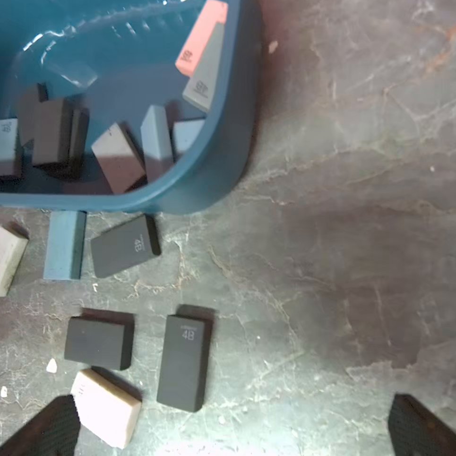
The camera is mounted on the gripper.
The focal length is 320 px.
From this vantage point, how far off is the cream block located at (108, 415) in meters? Roughly is fine. Tell me briefly. -> 0.18 meters.
Gripper needs to go left or right to reach the cream block located at (108, 415)? Tell me briefly. -> The answer is left.
